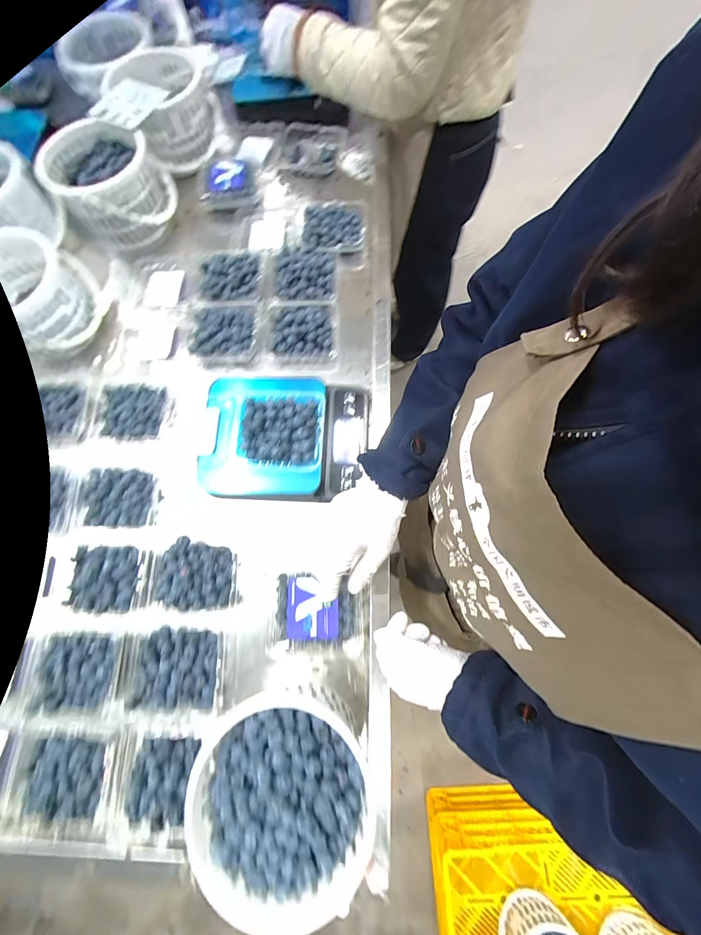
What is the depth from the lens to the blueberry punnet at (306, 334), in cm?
59.6
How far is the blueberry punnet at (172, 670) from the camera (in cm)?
45.5
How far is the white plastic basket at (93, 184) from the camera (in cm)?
65.0
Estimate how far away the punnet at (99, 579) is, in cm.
48.6
